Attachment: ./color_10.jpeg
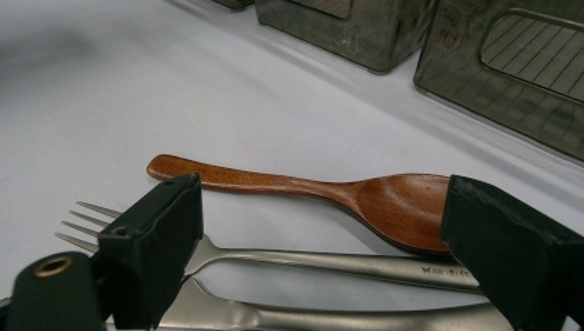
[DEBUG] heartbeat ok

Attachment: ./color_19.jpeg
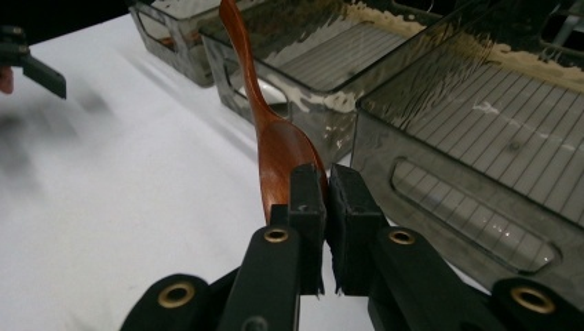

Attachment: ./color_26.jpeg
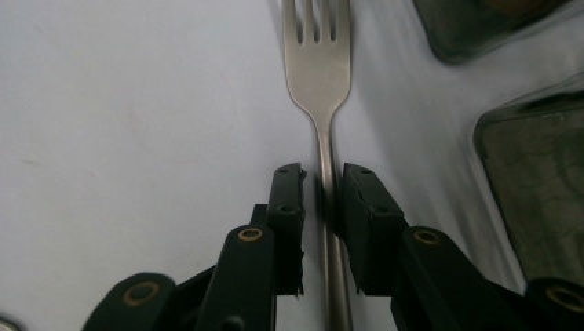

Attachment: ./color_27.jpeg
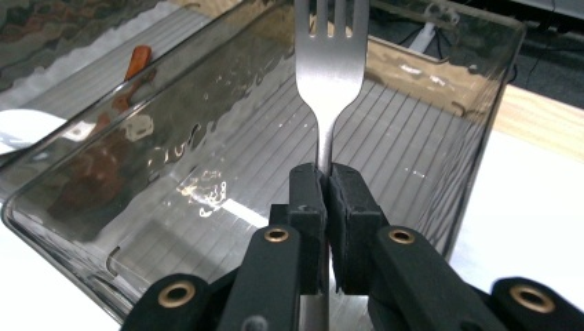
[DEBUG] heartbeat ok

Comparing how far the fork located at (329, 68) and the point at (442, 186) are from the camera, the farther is the point at (442, 186).
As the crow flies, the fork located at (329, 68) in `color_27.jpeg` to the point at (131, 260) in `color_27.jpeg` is six inches.
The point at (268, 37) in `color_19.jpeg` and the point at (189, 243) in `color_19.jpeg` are ten inches apart.
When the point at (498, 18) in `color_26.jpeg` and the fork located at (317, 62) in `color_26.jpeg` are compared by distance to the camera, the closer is the point at (498, 18) in `color_26.jpeg`.
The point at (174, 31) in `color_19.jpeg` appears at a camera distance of twelve inches.
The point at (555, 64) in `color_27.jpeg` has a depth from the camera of fifty-four inches.
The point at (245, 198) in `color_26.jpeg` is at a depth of four inches.
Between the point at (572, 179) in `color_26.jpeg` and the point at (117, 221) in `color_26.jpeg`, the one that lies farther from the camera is the point at (117, 221) in `color_26.jpeg`.
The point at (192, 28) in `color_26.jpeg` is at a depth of four inches.
